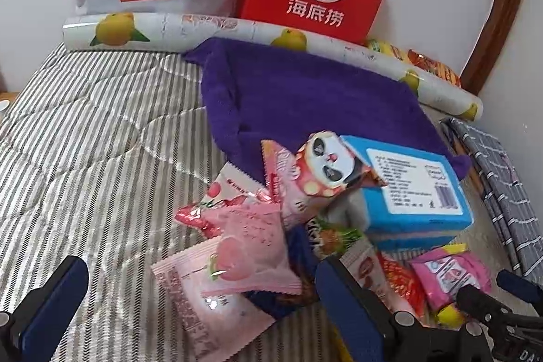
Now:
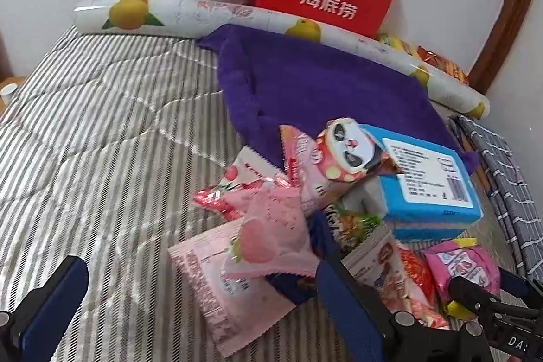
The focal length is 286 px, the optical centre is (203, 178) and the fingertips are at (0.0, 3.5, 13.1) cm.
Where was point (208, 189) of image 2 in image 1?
[190, 207]
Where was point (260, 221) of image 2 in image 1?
[237, 239]
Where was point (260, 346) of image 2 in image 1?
[242, 359]
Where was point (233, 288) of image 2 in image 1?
[213, 304]
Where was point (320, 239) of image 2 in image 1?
[299, 255]
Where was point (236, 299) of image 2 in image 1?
[216, 314]
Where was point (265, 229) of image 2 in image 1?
[241, 246]
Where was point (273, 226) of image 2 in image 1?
[251, 243]
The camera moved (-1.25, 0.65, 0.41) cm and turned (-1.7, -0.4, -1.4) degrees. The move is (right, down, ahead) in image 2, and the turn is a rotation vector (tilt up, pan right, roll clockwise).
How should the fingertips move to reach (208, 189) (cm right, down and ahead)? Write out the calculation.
Same point in image 1: (190, 207)
Lens distortion: small
Without the rotation = (190, 207) rotated by (1.7, 0.4, 1.4) degrees = (191, 198)
Disparity in x = 191 - 208 = -17 px
Pixels from centre = 191 - 203 = -12 px
Depth = (focal length · move right - pixels from centre · move ahead) / disparity = (286 · (-1.25) - (-12) · 0.41) / (-17) = (-357.5 - (-4.92)) / (-17) = -352.58 / (-17) = 20.7 cm
Right of the camera = (x - centre x) · depth / focal length = (208 - 203) · 20.7 / 286 = 0.4 cm
Down from the camera = (y - centre y) · depth / focal length = (189 - 178) · 20.7 / 286 = 0.8 cm
From the fingertips = (right, down, depth) - fingertips = (0.4, 0.8, 20.7) - (0.0, 3.5, 13.1) = (0.4, -2.7, 7.6) cm
Between the fingers? no
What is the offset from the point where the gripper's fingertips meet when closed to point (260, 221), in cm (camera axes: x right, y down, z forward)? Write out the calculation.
Same point in image 1: (237, 239)
Lens distortion: small
Without the rotation = (237, 239) rotated by (1.7, 0.4, 1.4) degrees = (237, 231)
Disparity in x = 237 - 260 = -23 px
Pixels from centre = 237 - 203 = 34 px
Depth = (focal length · move right - pixels from centre · move ahead) / disparity = (286 · (-1.25) - 34 · 0.41) / (-23) = (-357.5 - 13.94) / (-23) = -371.44 / (-23) = 16.1 cm
Right of the camera = (x - centre x) · depth / focal length = (260 - 203) · 16.1 / 286 = 3.2 cm
Down from the camera = (y - centre y) · depth / focal length = (221 - 178) · 16.1 / 286 = 2.4 cm
From the fingertips = (right, down, depth) - fingertips = (3.2, 2.4, 16.1) - (0.0, 3.5, 13.1) = (3.2, -1.1, 3.0) cm
Between the fingers? no
